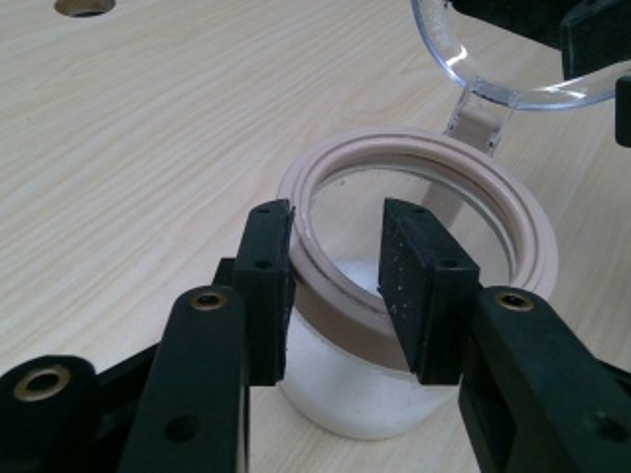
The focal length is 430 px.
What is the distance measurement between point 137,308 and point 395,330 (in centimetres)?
14.1

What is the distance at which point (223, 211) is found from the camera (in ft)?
0.77

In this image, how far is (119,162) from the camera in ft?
0.82

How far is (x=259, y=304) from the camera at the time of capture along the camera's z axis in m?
0.08

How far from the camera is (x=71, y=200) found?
9.05 inches

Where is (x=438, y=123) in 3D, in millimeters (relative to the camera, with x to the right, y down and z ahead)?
(87, -81, 306)

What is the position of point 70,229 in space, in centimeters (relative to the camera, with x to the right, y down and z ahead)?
(-12.7, -0.4, 21.8)

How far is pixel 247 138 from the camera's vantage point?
0.28 metres

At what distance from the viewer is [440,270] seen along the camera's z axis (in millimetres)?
77

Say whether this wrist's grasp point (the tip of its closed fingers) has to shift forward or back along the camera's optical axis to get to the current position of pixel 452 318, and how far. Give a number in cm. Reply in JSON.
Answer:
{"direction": "back", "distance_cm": 3.2}

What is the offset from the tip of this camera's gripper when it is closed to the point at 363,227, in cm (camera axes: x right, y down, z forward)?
(1.9, -0.7, 12.5)

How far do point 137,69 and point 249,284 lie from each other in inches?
11.46

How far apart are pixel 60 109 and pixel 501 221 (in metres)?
0.28

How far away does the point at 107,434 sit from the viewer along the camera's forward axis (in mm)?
60

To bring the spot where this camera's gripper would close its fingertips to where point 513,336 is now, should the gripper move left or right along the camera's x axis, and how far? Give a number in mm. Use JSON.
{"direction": "right", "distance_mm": 22}

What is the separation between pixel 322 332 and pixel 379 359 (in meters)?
0.01

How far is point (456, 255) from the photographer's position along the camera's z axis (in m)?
0.08

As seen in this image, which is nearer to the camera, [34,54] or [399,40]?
[34,54]

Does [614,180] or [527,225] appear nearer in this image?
[527,225]

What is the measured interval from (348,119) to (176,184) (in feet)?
0.41

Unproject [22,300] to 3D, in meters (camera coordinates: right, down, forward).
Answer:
(-0.134, 0.029, 0.191)

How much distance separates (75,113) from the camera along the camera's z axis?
274 millimetres

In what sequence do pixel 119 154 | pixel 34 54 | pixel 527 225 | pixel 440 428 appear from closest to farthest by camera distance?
pixel 527 225
pixel 440 428
pixel 119 154
pixel 34 54

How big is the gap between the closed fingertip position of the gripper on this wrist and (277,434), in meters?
0.10

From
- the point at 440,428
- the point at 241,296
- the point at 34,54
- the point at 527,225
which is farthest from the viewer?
the point at 34,54

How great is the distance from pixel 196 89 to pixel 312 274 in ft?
0.80

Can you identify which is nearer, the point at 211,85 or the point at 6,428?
the point at 6,428
